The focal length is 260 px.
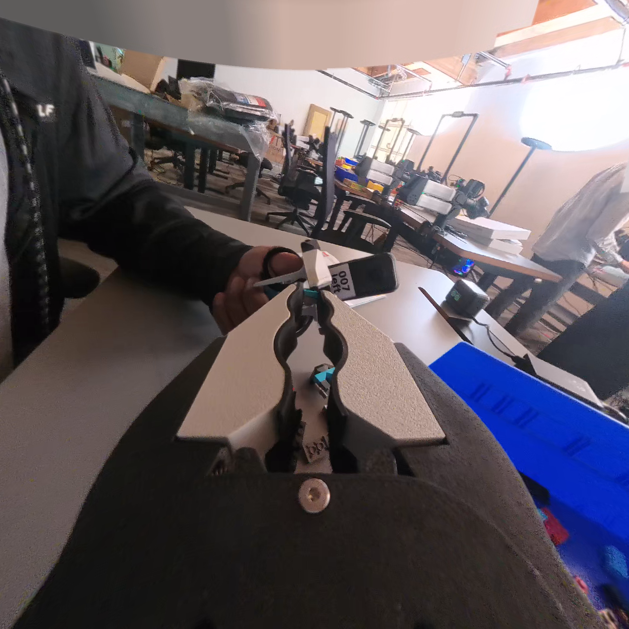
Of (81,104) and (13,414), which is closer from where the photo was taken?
(13,414)

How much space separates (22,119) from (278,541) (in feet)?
1.08

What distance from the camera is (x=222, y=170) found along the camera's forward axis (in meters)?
4.42

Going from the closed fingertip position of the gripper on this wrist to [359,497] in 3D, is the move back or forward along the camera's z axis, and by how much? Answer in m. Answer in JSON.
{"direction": "back", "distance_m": 0.103}

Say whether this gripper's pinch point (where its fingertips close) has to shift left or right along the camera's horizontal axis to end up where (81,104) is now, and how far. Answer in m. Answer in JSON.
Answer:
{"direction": "left", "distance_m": 0.233}

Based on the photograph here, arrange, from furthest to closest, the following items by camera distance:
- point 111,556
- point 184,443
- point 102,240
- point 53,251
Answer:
point 102,240 → point 53,251 → point 184,443 → point 111,556

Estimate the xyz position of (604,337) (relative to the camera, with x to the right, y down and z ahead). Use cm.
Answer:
(146.3, 11.6, 132.9)

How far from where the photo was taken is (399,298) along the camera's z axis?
57.0 centimetres

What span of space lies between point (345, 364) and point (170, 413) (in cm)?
5.2

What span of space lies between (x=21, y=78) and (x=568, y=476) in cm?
60.0

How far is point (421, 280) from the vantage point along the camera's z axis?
704 mm

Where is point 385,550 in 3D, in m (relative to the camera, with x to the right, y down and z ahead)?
(0.012, 0.039, 0.044)

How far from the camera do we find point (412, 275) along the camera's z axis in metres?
0.72

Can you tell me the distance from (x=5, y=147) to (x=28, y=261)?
0.09 meters

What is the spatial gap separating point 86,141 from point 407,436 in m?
0.40

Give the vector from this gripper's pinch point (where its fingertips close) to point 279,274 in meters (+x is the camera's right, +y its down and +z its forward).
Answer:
(-0.031, -0.022, 0.089)

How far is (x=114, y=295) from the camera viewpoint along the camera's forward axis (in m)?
0.32

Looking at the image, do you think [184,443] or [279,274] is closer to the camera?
[184,443]

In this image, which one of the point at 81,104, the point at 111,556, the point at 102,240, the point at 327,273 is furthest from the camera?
the point at 102,240

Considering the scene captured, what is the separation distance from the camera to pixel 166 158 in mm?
3299

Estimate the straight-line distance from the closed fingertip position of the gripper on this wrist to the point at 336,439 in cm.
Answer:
16.5

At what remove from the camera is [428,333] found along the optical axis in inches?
18.91

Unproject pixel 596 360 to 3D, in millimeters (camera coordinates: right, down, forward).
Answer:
(1464, 237, 1369)

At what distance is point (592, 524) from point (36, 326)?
0.59 m

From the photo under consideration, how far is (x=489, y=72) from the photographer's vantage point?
4413 mm

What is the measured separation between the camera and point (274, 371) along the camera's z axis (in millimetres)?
82

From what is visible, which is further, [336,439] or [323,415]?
[323,415]
